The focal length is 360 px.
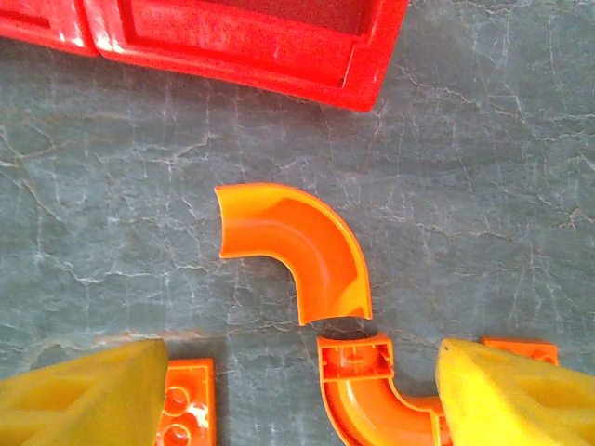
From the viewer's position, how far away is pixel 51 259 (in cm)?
17.4

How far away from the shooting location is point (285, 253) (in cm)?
16.3

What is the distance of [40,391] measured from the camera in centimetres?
6.9

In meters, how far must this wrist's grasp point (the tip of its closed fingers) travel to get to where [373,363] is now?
0.079

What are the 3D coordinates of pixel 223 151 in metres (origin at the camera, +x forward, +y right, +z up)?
(0.180, -0.039, 0.034)

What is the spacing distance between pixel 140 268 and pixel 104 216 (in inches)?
1.22

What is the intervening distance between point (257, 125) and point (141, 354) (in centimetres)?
12.8

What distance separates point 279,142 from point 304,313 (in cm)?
8.3

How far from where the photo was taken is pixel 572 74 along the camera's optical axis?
18.7cm

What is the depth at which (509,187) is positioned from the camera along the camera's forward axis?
0.594 feet

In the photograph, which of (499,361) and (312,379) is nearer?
(499,361)

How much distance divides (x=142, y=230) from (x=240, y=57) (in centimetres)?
9.3

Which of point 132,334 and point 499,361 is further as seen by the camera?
point 132,334

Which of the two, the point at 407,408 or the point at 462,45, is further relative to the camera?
the point at 462,45

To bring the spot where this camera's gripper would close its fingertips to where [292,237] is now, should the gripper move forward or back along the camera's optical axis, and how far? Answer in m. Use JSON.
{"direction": "forward", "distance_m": 0.069}

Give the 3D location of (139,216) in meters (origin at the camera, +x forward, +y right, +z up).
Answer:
(0.177, -0.079, 0.002)

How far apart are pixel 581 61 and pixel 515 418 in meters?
0.204

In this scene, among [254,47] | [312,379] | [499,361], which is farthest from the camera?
[312,379]

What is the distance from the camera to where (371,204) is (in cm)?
17.9

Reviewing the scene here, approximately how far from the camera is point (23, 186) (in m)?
0.177

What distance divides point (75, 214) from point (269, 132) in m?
0.103

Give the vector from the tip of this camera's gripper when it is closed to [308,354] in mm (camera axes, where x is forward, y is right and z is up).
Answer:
(79, 3, -29)

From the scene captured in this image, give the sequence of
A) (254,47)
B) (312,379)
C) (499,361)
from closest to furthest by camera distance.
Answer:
(499,361)
(254,47)
(312,379)

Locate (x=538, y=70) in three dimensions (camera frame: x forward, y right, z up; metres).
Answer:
(0.187, 0.123, 0.078)

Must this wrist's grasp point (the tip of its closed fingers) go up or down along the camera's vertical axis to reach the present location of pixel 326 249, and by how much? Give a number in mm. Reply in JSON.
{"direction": "up", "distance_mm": 22}

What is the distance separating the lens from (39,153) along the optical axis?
0.179m

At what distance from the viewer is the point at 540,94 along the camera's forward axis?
186 millimetres
